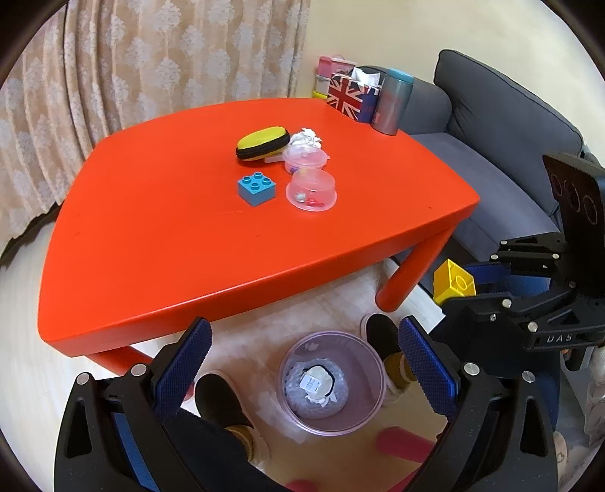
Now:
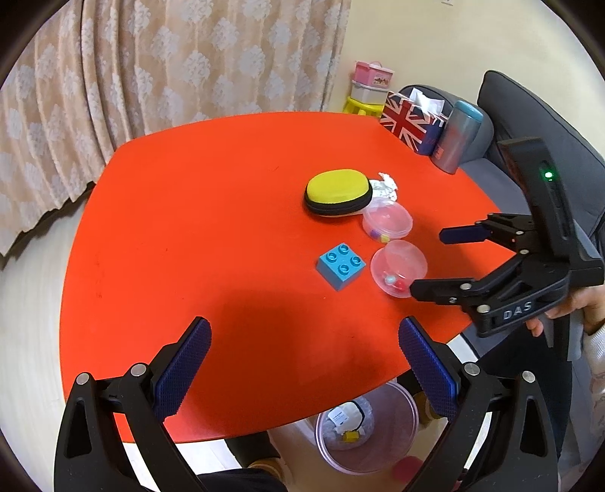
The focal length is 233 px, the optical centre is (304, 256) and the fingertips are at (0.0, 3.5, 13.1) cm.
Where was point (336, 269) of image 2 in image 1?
[249, 187]
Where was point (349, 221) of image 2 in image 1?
[273, 164]
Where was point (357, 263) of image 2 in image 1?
[267, 183]
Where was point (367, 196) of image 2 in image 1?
[282, 139]
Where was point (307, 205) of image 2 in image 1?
[237, 155]
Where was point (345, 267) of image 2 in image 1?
[256, 185]
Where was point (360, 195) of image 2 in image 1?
[275, 138]
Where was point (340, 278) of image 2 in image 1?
[251, 192]
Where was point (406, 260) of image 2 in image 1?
[314, 180]
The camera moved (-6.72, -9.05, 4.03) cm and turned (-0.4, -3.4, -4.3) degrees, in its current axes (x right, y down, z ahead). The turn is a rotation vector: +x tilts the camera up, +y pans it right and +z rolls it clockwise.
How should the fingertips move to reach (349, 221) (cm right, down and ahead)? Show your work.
Same point in image 1: (273, 164)
Lens distortion: too large to triangulate
Depth by eye ≈ 26.5 cm
Right of the camera = (x − centre x) × depth ÷ focal length = (349 − 304) × 26.5 ÷ 233 = 5.1 cm
Down from the camera = (y − centre y) × depth ÷ focal length = (221 − 256) × 26.5 ÷ 233 = -4.0 cm
Offset = (right, down, depth) − fingertips = (5.1, -4.0, 26.5) − (0.0, 3.5, 13.1) = (5.1, -7.5, 13.4) cm
Between the fingers? no
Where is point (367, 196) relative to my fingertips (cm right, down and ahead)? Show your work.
Same point in image 1: (282, 139)
Lens distortion: too large to triangulate
Depth by eye ≈ 23.1 cm
Right of the camera ≈ 6.5 cm
Down from the camera ≈ -6.2 cm
Offset = (right, down, depth) − fingertips = (6.5, -6.2, 23.1) − (0.0, 3.5, 13.1) = (6.5, -9.7, 10.0) cm
Between the fingers? no
